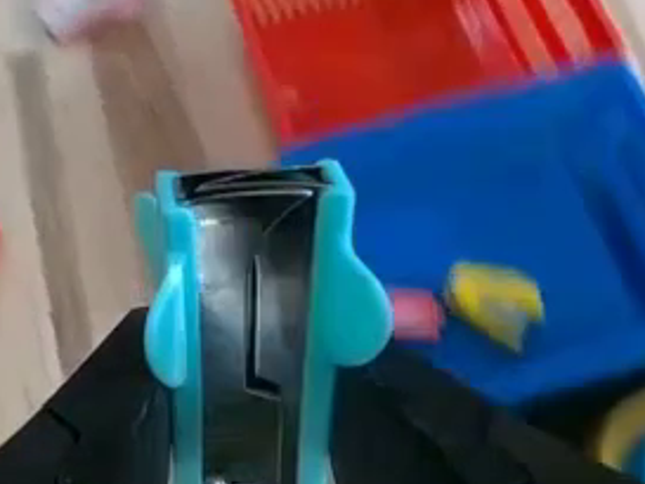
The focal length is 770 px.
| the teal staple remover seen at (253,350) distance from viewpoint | 98 millimetres |
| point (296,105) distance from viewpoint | 380 millimetres |
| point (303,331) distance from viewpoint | 99 millimetres |
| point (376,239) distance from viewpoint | 360 millimetres |
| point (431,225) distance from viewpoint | 365 millimetres |
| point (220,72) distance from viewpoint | 387 millimetres |
